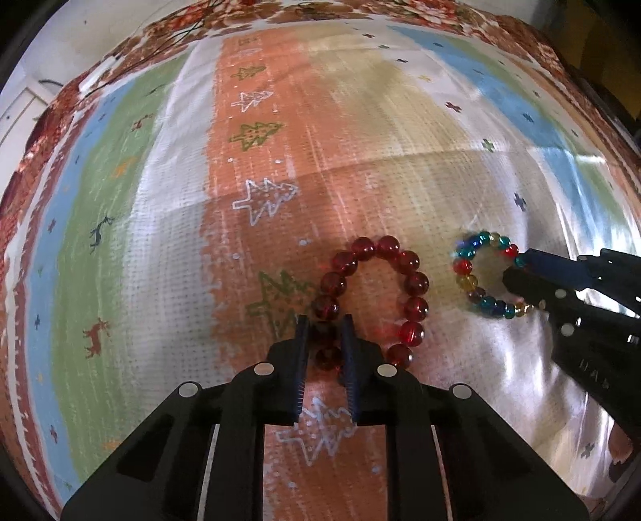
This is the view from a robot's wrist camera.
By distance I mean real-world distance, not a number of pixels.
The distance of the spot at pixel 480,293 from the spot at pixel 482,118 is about 191mm.
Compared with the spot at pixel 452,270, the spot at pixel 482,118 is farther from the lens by 52mm.
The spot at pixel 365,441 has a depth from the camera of 98mm.
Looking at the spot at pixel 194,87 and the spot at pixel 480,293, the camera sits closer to the spot at pixel 480,293.
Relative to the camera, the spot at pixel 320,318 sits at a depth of 120mm.
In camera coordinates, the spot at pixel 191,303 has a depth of 121mm.
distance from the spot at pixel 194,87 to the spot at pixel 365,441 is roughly 369mm
